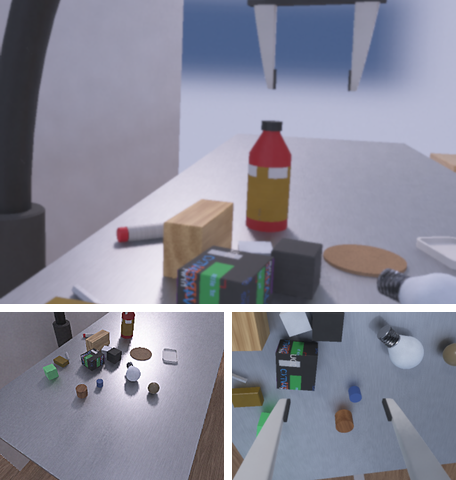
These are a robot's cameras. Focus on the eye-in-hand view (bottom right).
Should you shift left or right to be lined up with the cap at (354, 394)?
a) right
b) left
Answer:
a)
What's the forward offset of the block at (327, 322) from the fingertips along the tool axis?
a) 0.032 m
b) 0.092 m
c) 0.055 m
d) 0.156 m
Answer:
d)
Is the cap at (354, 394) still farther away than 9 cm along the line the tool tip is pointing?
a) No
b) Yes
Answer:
b)
